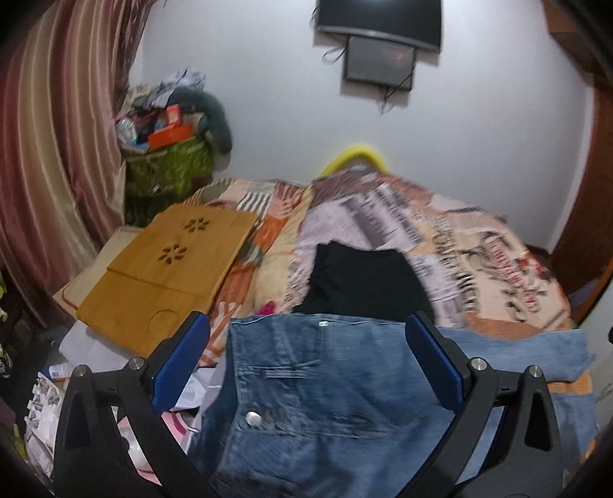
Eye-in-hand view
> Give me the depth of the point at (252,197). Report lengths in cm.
Maybe 87.4 centimetres.
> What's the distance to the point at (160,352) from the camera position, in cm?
Somewhere near 7.4 centimetres.
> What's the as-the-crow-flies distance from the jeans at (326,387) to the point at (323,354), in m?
Roughly 0.047 metres.
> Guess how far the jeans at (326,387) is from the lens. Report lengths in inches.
It's 9.8 inches away.
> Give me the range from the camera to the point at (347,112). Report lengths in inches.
Approximately 48.8 inches.
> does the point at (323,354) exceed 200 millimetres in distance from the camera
yes
